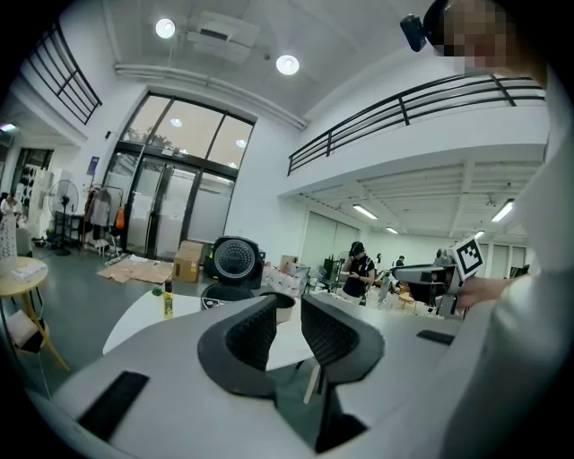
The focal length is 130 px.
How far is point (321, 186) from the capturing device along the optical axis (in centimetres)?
253.5

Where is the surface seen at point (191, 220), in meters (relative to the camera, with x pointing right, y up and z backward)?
(-2.361, 0.227, -2.911)

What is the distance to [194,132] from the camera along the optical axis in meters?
2.694

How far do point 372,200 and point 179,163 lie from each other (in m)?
4.880

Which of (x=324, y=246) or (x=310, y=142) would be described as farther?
(x=324, y=246)

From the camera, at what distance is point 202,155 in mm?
2882

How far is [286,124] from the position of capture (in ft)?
12.158

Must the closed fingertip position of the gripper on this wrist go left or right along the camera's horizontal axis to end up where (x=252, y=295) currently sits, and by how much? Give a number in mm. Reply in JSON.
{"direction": "left", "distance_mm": 198}

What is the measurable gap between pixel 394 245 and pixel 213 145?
758.1 centimetres

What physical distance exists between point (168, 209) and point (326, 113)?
467.0 centimetres

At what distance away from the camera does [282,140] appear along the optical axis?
3.714 metres

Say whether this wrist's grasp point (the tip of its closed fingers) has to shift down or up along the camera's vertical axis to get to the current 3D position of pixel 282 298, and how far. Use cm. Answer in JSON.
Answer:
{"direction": "down", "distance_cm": 41.4}

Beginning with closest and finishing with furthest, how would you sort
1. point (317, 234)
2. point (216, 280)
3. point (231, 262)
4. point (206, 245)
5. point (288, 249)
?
1. point (231, 262)
2. point (216, 280)
3. point (206, 245)
4. point (288, 249)
5. point (317, 234)

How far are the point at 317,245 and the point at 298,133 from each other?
3.916m

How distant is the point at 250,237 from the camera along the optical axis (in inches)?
135.93

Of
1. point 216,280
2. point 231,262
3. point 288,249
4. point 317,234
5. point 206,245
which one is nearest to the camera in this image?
point 231,262

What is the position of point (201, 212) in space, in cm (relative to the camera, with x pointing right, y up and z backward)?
(-215.1, 43.2, -302.6)

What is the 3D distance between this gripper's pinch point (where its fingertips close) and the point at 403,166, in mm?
1974

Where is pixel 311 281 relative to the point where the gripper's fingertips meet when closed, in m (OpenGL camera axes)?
(0.676, -1.458, -3.587)

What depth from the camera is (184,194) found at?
2.767 m

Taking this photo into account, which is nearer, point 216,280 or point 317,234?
point 216,280

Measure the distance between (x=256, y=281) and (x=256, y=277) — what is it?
0.083 m

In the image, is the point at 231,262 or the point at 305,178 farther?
the point at 305,178

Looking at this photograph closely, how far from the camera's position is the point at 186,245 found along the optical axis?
8.407 feet

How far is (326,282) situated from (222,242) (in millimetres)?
3938

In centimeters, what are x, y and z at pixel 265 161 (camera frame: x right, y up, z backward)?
(-63.5, 189.4, -352.7)

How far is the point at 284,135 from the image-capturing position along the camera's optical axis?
375.3cm
